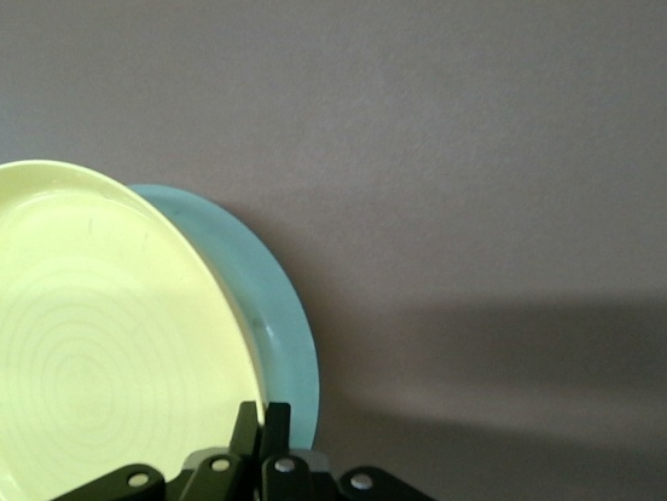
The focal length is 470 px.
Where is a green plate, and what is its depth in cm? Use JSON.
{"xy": [278, 321], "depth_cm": 19.2}
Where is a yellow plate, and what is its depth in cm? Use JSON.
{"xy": [68, 346], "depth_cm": 19.8}
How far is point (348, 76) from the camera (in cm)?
19.1
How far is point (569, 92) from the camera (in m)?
0.16
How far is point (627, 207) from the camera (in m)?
0.16
